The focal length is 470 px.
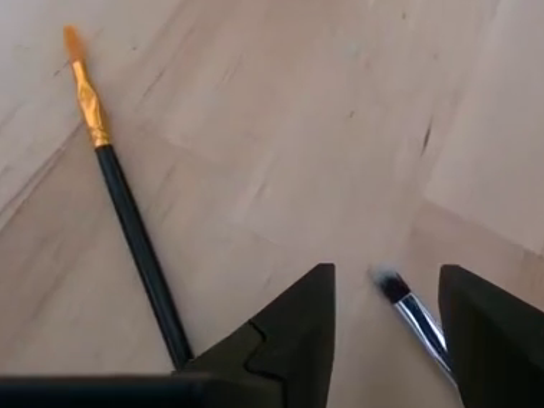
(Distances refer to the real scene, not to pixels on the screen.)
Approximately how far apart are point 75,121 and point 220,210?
0.045 m

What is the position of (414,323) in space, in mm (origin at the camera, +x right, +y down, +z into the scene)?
(37, 31, 117)

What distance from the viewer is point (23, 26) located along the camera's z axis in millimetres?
140

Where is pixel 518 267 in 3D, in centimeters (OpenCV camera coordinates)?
(7.0, 1.8, 12.3)

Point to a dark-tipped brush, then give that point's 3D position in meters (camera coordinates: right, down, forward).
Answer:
[415,318], at (0.038, 0.030, 0.117)

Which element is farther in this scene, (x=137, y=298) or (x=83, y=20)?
(x=83, y=20)

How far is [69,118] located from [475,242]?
11.5 centimetres

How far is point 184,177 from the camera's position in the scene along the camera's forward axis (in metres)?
0.128

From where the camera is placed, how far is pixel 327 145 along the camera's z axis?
133mm

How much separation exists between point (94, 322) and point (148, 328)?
1.2 cm

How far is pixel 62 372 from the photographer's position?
0.111 metres

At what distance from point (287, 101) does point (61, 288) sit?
7.6cm

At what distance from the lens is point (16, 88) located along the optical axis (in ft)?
0.439

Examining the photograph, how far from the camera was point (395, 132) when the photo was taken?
0.445 feet

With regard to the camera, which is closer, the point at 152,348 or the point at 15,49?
the point at 152,348

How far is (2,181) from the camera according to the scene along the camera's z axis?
0.411 feet

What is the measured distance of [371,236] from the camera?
12.5 cm
